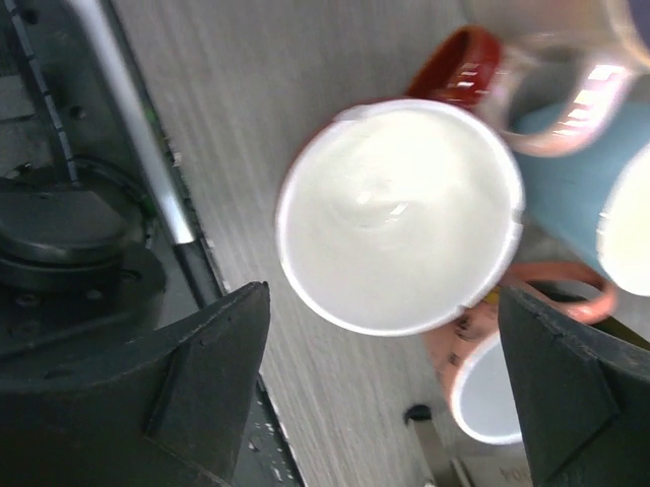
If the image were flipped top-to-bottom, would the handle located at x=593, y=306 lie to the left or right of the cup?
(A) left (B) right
(B) right

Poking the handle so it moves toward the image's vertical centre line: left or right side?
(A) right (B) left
(A) right

